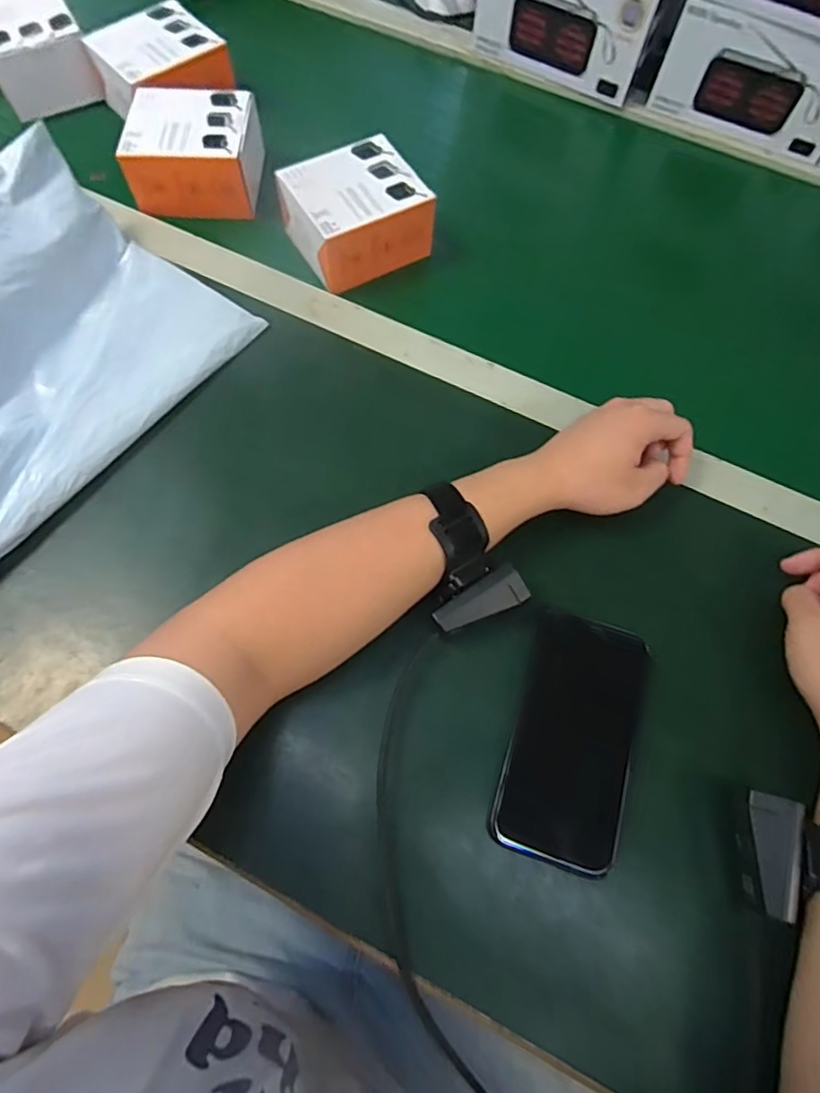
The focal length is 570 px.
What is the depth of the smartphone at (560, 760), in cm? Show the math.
Opposite edges: (605, 625), (545, 862)
Real size across the line of sight ≈ 16.6 cm
Size in pixels = sqrt((605 - 545)^2 + (862 - 625)^2) = 244 px
Distance = focal length * real size / size in pixels = 570 * 16.6 / 244 = 38.8 cm
